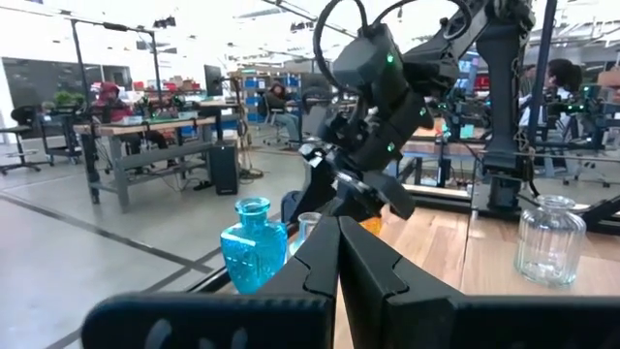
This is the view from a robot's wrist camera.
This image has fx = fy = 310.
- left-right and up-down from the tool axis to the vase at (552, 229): right by 11 inches, then down by 5 inches
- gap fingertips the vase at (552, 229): 15 inches
